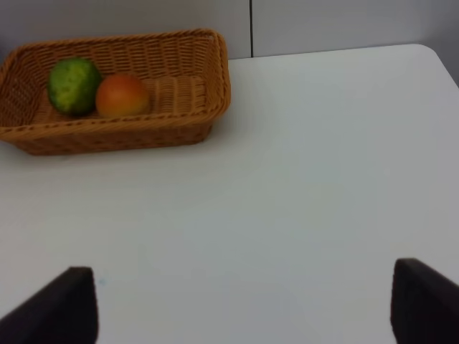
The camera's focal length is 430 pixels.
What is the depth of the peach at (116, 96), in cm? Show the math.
Actual size: about 6.2 cm
Opposite edges: (96, 96), (149, 96)
Size in the image = 149 - 96 = 53 px
Distance from the camera = focal length * actual size / size in the image = 430 * 6.2 / 53 = 50.3 cm
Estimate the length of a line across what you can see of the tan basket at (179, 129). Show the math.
Actual size: about 15.0 cm
Opposite edges: (109, 36), (118, 150)
Size in the image = sqrt((118 - 109)^2 + (150 - 36)^2) = 114 px
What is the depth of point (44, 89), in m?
0.585
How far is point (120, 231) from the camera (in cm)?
44.6
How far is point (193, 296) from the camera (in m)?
0.389
